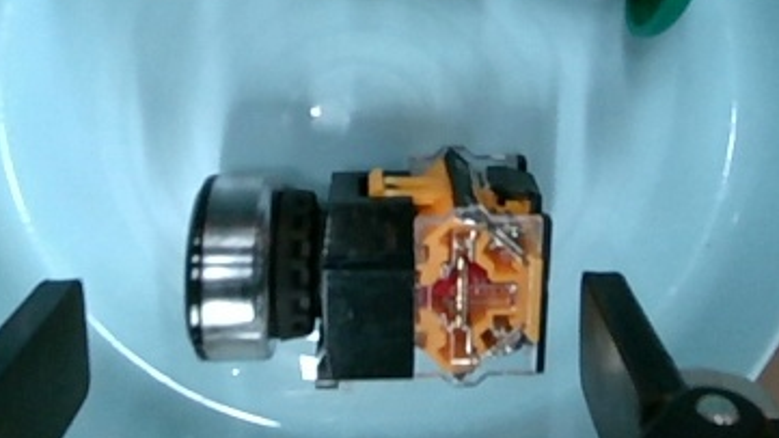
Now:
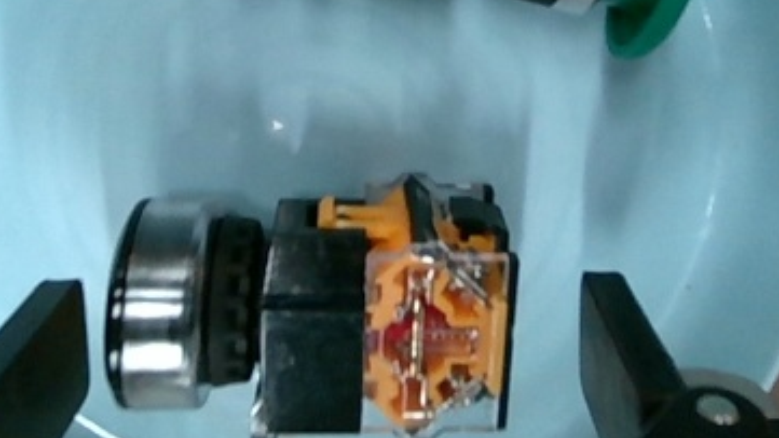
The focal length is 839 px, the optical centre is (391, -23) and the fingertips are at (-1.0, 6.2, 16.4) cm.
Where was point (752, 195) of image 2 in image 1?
[764, 159]
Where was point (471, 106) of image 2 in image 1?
[504, 84]
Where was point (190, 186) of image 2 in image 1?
[252, 163]
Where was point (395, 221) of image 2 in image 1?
[439, 189]
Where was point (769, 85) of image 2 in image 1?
[776, 57]
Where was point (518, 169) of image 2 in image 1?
[549, 139]
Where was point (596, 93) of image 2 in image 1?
[618, 69]
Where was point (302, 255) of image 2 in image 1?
[356, 222]
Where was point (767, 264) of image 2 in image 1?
out of view
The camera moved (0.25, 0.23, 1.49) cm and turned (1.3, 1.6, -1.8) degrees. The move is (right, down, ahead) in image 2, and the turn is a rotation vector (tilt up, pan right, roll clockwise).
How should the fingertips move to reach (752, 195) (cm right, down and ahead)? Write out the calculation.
Same point in image 1: (764, 159)
Lens distortion: small
Corrected for the turn = (764, 159) rotated by (-1.3, -1.6, 1.8) degrees = (732, 188)
Disparity in x = 732 − 752 = -20 px
Pixels from centre = 732 − 391 = 341 px
Depth = (focal length × move right − pixels from centre × move ahead) ÷ disparity = (839 × 0.25 − 341 × 1.49) ÷ (-20) = (209.75 − 508.09) ÷ (-20) = -298.34 ÷ (-20) = 14.9 cm
Right of the camera = (x − centre x) × depth ÷ focal length = (752 − 391) × 14.9 ÷ 839 = 6.4 cm
Down from the camera = (y − centre y) × depth ÷ focal length = (195 − (-23)) × 14.9 ÷ 839 = 3.9 cm
Offset = (right, down, depth) − fingertips = (6.4, 3.9, 14.9) − (-1.0, 6.2, 16.4) = (7.4, -2.3, -1.5) cm
Between the fingers? no
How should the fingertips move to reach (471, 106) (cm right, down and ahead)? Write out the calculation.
Same point in image 1: (504, 84)
Lens distortion: small
Corrected for the turn = (504, 84) rotated by (-1.3, -1.6, 1.8) degrees = (477, 106)
Disparity in x = 477 − 471 = 6 px, too small to triangulate
Depth by eye ≈ 16.1 cm
Right of the camera = (x − centre x) × depth ÷ focal length = (471 − 391) × 16.1 ÷ 839 = 1.5 cm
Down from the camera = (y − centre y) × depth ÷ focal length = (106 − (-23)) × 16.1 ÷ 839 = 2.5 cm
Offset = (right, down, depth) − fingertips = (1.5, 2.5, 16.1) − (-1.0, 6.2, 16.4) = (2.5, -3.7, -0.3) cm
Between the fingers? no
